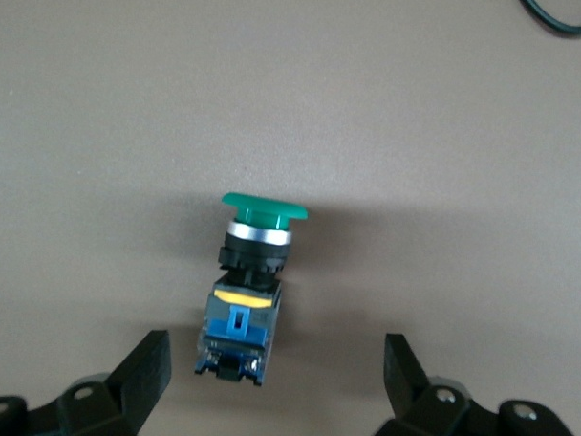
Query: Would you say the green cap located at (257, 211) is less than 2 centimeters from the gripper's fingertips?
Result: no
